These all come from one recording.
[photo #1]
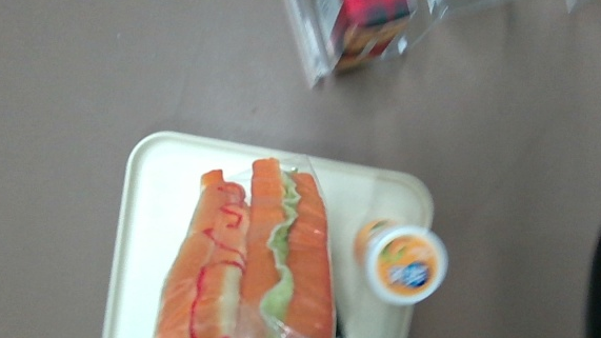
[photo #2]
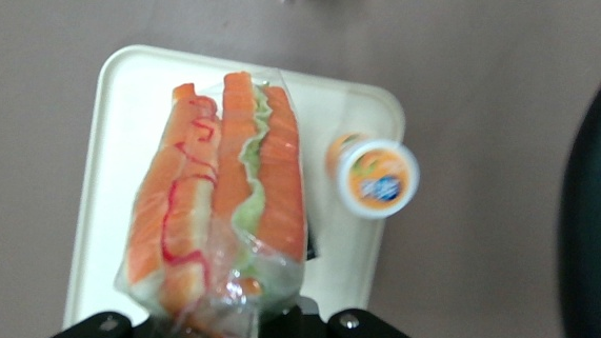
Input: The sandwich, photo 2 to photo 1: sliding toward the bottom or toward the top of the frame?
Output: toward the bottom
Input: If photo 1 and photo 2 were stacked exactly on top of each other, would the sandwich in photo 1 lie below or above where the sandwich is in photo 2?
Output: below
